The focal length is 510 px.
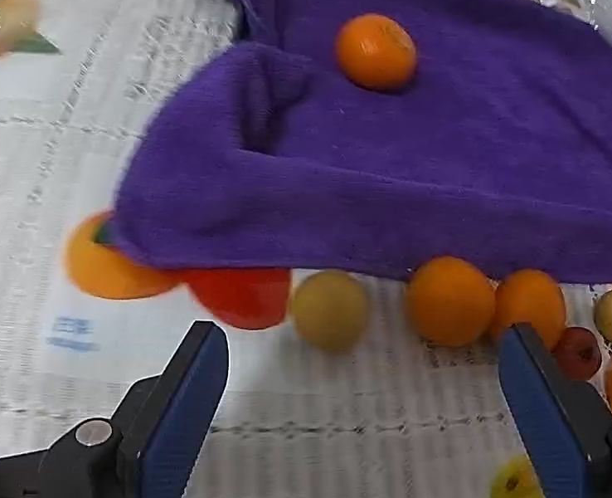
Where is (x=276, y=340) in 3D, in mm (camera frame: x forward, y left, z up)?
(172, 10, -31)

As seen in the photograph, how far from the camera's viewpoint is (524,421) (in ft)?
0.307

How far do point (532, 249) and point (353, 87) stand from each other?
0.396 feet

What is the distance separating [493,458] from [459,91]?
0.656 ft

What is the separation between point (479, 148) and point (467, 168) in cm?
1.9

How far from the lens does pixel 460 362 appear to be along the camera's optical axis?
7.25 inches

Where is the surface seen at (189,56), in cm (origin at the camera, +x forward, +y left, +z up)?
(24.3, 6.1, 9.6)

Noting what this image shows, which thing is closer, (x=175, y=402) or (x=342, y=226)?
(x=175, y=402)

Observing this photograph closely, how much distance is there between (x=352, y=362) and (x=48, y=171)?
5.46 inches

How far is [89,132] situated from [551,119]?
0.853 ft

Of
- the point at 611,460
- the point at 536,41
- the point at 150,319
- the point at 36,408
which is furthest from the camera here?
the point at 536,41

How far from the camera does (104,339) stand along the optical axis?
15.7 centimetres

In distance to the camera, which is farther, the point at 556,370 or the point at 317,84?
the point at 317,84

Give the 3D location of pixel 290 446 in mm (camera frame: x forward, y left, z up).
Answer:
(153, 6, -62)

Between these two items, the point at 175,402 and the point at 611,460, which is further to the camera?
the point at 175,402

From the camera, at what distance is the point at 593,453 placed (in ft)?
0.220

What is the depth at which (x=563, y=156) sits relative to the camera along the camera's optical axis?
0.264 m

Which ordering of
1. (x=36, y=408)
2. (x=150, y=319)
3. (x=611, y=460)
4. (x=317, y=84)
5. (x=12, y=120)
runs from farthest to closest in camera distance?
(x=317, y=84)
(x=12, y=120)
(x=150, y=319)
(x=36, y=408)
(x=611, y=460)

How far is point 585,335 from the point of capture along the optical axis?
17.7cm

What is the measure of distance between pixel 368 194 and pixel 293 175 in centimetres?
2.7

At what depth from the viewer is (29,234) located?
0.169 meters

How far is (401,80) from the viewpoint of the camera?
0.243m

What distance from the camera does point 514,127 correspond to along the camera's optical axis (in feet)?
0.873
